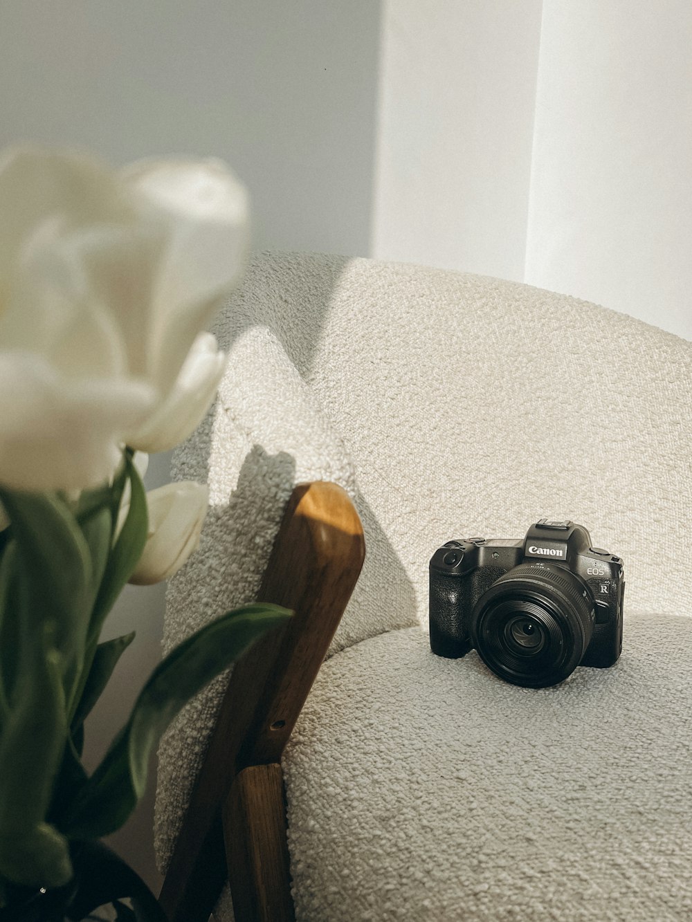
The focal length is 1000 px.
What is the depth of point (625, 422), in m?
0.914
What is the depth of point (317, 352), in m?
0.823
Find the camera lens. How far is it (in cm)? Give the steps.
Location: (533, 624)
Endpoints: (495, 672), (574, 575)
Size in the image = sqrt((574 - 495)^2 + (672 - 575)^2) = 125 px
Physical size ≈ 8.4 cm
Distance = focal length * physical size / size in the image = 1000 * 8.4 / 125 = 67.2 cm
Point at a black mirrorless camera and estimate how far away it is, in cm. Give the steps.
Location: (528, 602)
Endpoints: (430, 598), (622, 608)
Size in the image = sqrt((622 - 430)^2 + (608 - 598)^2) = 192 px
Physical size ≈ 13.3 cm
Distance = focal length * physical size / size in the image = 1000 * 13.3 / 192 = 69.3 cm
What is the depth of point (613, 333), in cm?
95.1
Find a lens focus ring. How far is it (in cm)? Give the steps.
Location: (558, 582)
Endpoints: (515, 567), (592, 602)
Size in the image = sqrt((592 - 515)^2 + (602 - 567)^2) = 85 px
Physical size ≈ 5.8 cm
Distance = focal length * physical size / size in the image = 1000 * 5.8 / 85 = 68.2 cm
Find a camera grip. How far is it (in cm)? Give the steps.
Location: (448, 615)
Endpoints: (444, 573), (451, 658)
Size in the image = sqrt((451 - 444)^2 + (658 - 573)^2) = 85 px
Physical size ≈ 6.0 cm
Distance = focal length * physical size / size in the image = 1000 * 6.0 / 85 = 70.6 cm
